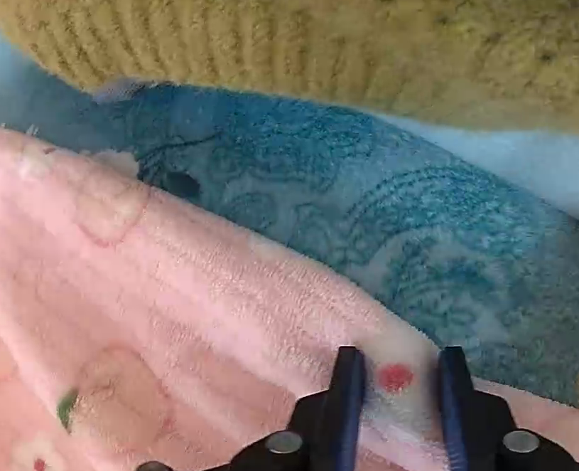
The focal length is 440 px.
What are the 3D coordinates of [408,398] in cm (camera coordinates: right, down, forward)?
(3.0, 4.3, 10.6)

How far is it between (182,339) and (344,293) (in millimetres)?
61

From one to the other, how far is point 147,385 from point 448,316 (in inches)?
4.50

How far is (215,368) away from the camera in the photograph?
0.140 m

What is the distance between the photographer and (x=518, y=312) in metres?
0.145

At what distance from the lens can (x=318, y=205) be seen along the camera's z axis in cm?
18.6

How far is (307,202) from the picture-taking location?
0.188 metres

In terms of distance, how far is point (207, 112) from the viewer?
0.741 ft

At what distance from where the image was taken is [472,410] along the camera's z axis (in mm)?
82

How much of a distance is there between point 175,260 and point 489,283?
0.386 ft

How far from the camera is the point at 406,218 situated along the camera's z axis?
0.172 m

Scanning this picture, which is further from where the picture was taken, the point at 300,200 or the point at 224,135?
the point at 224,135

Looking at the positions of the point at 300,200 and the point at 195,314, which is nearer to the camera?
the point at 195,314

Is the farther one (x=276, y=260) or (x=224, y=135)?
(x=224, y=135)

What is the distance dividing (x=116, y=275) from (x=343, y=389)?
11.2 cm

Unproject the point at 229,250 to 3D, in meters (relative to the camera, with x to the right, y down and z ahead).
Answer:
(-0.021, 0.005, 0.149)

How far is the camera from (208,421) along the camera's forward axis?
13.3 cm

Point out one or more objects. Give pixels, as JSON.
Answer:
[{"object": "trousers", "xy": [113, 329]}]
